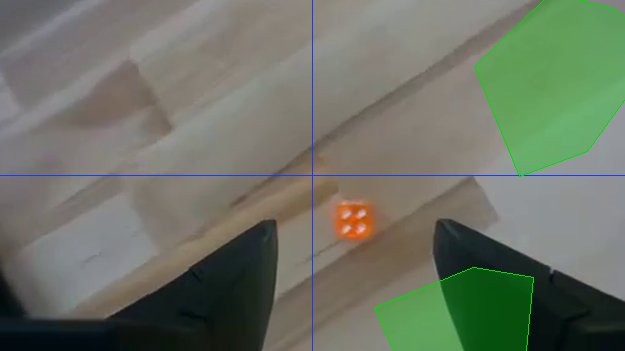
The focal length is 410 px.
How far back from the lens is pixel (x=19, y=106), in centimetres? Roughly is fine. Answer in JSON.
{"value_cm": 19}
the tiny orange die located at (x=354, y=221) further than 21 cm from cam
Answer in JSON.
{"value": false}
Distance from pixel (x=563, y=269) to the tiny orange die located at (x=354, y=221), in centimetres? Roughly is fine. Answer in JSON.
{"value_cm": 9}
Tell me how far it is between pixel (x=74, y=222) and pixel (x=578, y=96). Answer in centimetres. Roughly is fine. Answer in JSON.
{"value_cm": 23}
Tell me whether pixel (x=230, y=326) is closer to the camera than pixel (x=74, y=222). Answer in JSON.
{"value": true}
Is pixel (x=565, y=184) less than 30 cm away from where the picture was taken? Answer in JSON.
{"value": true}
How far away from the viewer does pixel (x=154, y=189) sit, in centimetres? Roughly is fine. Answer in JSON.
{"value_cm": 18}
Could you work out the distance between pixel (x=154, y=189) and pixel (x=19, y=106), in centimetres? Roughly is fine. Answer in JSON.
{"value_cm": 7}
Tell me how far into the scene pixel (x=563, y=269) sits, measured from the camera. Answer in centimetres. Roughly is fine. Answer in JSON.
{"value_cm": 17}
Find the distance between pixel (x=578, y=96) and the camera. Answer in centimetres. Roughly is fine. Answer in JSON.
{"value_cm": 17}
